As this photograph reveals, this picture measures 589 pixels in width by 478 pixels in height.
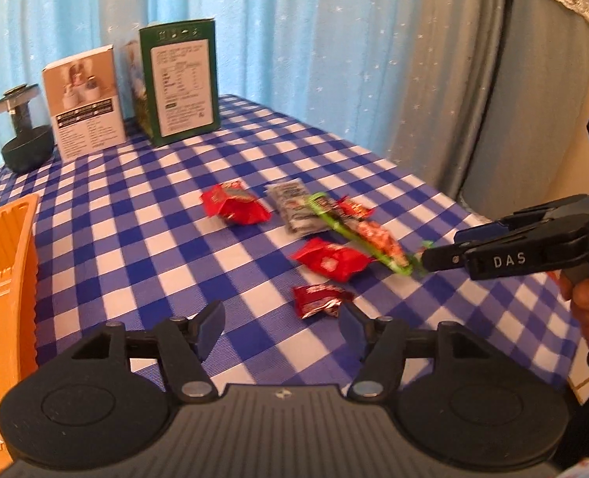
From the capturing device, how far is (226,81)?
69.3 cm

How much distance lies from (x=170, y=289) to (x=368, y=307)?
0.167 m

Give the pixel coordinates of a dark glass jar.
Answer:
(22, 130)

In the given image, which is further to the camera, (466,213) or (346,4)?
(346,4)

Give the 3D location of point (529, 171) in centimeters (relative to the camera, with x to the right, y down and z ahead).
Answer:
(88.9, -24.6, 81.2)

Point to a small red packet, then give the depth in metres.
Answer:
(320, 300), 0.217 metres

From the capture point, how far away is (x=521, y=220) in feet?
0.610

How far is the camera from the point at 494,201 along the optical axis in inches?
38.63

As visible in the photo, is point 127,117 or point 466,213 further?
point 127,117

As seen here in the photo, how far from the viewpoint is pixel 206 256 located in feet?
0.862

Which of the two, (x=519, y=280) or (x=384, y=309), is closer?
(x=384, y=309)

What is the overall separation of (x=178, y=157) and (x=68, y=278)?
9.56 inches

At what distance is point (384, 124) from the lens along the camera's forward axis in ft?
3.378

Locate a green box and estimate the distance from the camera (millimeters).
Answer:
(183, 79), 388 millimeters

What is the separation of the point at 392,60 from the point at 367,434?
42.70 inches

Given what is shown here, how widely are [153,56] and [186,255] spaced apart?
1.033 feet

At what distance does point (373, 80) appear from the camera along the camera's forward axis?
85.4 centimetres

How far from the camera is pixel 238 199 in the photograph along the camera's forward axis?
27.9 cm

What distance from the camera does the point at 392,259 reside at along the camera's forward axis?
24.5 cm

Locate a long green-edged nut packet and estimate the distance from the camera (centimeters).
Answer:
[359,231], 25.7 centimeters

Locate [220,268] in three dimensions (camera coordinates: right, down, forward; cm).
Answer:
(-6.6, 2.6, 25.4)

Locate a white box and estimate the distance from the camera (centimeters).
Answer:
(85, 102), 36.4 centimeters

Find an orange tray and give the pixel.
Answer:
[5, 269]
